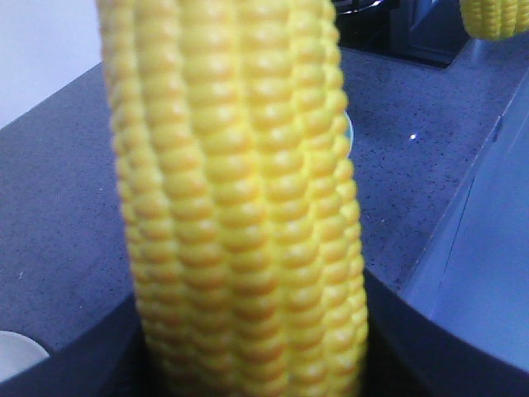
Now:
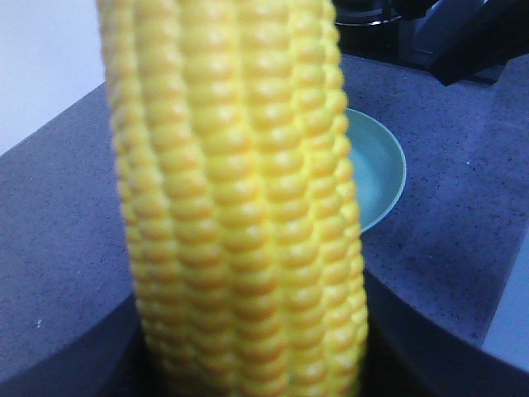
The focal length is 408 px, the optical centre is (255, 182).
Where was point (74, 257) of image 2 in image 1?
[57, 218]
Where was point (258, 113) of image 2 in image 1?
moved
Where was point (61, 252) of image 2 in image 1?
[45, 214]
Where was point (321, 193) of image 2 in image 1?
moved
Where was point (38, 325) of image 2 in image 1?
[22, 273]
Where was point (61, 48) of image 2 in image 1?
[51, 34]
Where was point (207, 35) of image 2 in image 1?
moved
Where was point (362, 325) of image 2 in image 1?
moved
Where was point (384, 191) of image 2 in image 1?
hidden
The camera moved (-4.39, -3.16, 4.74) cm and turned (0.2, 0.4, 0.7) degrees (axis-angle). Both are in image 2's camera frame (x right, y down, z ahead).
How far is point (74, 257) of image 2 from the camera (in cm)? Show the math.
Match in image 1: (57, 218)
Lens distortion: small
Corrected for the turn = (57, 218) rotated by (-0.2, -0.4, -0.7) degrees = (54, 222)
Parallax in y = 222 - 257 = -35 px
Pixels from centre = 222 - 182 = 40 px
Depth = (focal length · move down - pixels from centre · move ahead) / parallax = (408 · (-3.16) - 40 · 4.74) / (-35) = (-1289.28 - 189.6) / (-35) = -1478.88 / (-35) = 42.3 cm
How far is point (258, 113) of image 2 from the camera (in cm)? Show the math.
Match in image 1: it moved, so can't triangulate
Depth by eye ≈ 7.1 cm
